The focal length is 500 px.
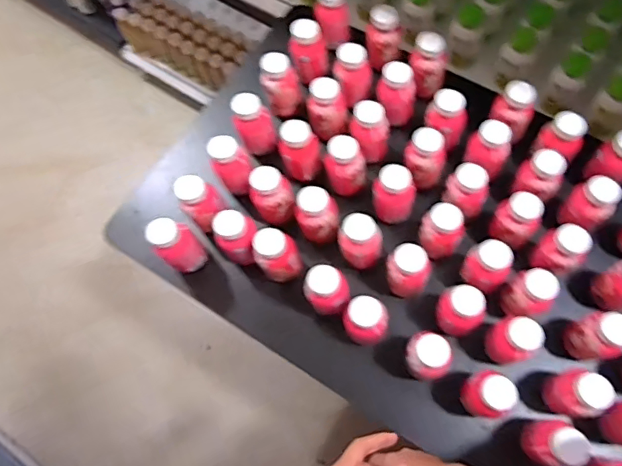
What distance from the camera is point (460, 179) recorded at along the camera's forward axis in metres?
0.72

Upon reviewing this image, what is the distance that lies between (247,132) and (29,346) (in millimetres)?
1370

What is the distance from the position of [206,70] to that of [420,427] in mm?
1328

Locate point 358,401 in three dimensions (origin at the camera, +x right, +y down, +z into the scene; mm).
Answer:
(75, 257, 784)

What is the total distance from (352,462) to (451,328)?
28.6cm

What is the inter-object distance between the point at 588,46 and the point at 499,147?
260 mm

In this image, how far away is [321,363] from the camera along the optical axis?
0.79 m

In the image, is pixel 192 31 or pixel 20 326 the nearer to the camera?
pixel 192 31

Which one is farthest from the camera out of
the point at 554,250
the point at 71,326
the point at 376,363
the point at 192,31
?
the point at 71,326

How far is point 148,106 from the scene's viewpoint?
6.471 feet

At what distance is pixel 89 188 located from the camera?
6.283ft

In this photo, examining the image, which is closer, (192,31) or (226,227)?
(226,227)

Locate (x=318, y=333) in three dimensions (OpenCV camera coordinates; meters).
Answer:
(0.014, 0.153, 0.785)

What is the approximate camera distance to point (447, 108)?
75.5cm

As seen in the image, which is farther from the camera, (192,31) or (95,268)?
(95,268)

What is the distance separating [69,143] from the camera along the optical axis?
1.93 m

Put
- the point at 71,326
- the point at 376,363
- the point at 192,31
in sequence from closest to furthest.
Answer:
the point at 376,363 → the point at 192,31 → the point at 71,326

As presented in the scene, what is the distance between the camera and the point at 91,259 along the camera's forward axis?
1.87 m

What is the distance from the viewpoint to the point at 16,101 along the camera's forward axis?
1.94 metres

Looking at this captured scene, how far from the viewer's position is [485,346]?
753mm

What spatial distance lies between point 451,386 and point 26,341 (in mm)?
1575

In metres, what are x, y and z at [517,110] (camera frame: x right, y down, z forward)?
(0.329, -0.195, 0.762)

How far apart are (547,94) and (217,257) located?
0.63 m
